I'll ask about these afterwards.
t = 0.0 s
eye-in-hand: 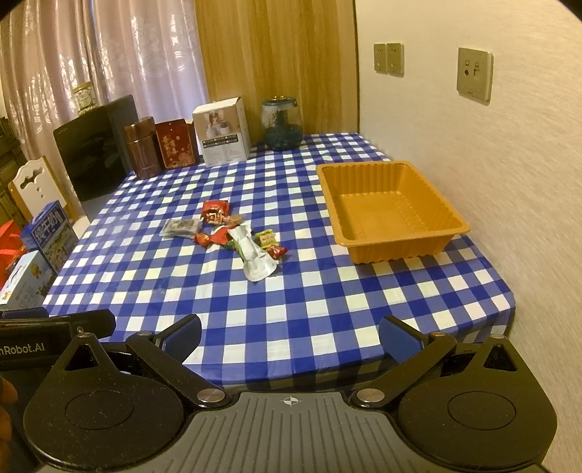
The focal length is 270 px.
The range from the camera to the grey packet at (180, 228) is 517mm.
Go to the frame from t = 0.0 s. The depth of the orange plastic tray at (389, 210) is 520mm.
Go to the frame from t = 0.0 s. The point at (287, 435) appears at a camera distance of 45mm.
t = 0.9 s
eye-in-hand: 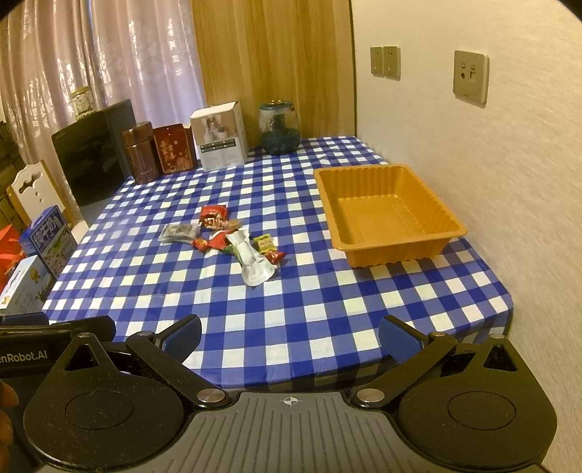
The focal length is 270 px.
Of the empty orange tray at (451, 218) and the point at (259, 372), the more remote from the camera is the empty orange tray at (451, 218).
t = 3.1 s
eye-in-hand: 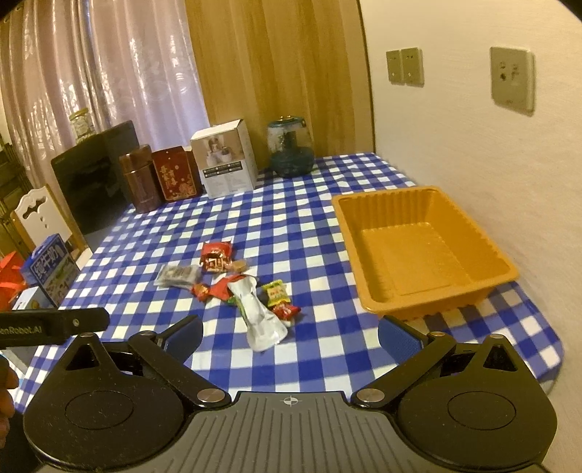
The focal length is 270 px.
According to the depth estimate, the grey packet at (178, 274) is 448mm from the camera.
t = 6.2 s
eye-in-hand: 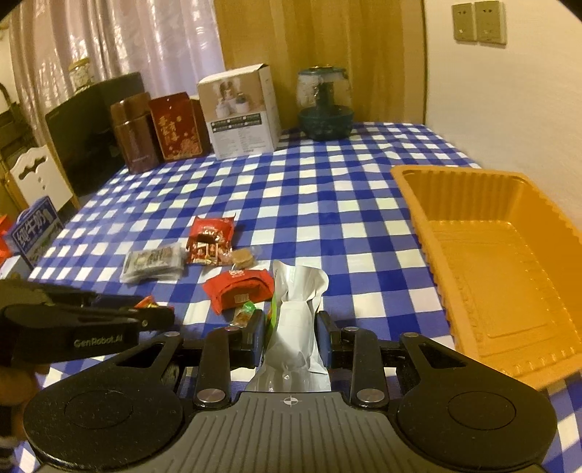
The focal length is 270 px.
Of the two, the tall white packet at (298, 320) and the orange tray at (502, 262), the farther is the orange tray.
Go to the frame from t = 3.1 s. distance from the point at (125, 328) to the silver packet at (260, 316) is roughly 244mm
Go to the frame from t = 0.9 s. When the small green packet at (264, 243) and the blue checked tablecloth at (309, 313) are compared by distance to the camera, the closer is the blue checked tablecloth.
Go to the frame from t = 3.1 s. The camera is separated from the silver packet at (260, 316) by 337mm.
